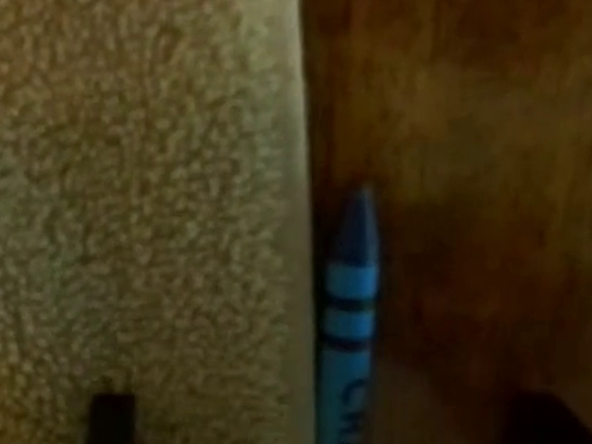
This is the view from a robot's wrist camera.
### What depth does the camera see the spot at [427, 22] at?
15.4 cm

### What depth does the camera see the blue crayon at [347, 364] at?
16.6 cm

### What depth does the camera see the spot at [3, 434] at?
16.3 cm

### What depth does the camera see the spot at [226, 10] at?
15.0 cm

